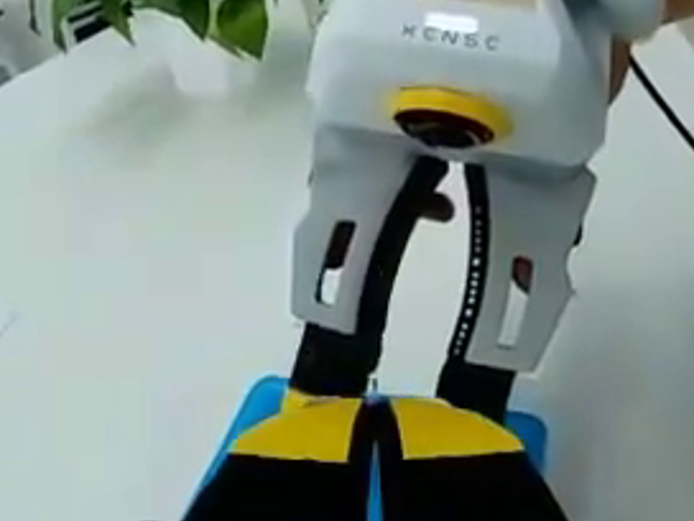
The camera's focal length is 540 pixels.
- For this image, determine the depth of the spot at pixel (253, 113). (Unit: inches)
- 22.8 inches
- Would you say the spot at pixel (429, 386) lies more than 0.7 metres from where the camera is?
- No
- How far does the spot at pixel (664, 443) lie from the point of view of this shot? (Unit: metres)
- 0.222 metres
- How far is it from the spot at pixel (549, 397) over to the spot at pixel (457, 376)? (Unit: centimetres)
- 13.2 centimetres
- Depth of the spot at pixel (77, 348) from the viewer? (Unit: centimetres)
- 32.5 centimetres
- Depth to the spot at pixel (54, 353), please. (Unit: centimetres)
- 32.3 centimetres
